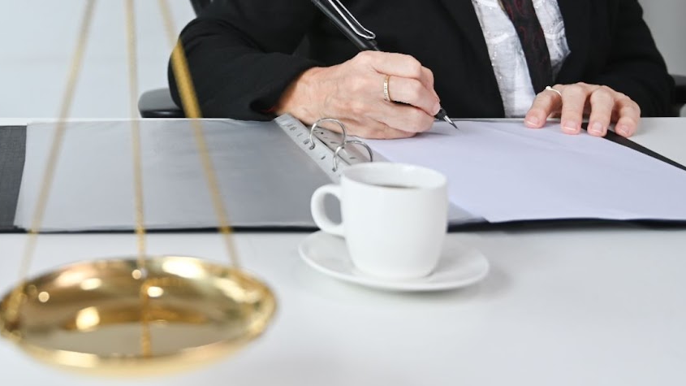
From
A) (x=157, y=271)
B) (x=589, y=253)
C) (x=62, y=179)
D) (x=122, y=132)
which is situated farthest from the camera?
(x=122, y=132)

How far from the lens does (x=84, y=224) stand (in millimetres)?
755

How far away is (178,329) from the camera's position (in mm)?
446

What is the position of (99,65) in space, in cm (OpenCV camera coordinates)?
(-65, -34, 270)

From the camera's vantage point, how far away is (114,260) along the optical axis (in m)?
0.49

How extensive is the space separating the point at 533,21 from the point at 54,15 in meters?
1.52

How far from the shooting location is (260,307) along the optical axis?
44cm

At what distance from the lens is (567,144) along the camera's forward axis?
1092 mm

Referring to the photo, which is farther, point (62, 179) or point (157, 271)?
point (62, 179)

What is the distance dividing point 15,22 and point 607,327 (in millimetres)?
2301

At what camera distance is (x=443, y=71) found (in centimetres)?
148

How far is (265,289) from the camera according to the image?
1.46 ft

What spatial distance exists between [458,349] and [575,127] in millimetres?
646

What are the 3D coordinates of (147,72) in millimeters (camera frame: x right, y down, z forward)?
(-526, -323, 2744)

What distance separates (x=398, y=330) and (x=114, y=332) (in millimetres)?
196

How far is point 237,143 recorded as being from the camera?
1.04m

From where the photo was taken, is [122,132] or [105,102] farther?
[105,102]

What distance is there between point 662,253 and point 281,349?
1.07 ft

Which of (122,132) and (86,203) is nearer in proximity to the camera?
(86,203)

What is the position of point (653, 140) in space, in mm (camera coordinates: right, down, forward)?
(339, -59, 1186)

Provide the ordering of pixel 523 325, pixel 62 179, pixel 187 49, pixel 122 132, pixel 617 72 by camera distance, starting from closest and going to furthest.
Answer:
pixel 523 325 → pixel 62 179 → pixel 122 132 → pixel 187 49 → pixel 617 72

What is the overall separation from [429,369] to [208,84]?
2.52 feet

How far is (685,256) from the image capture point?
2.46 feet
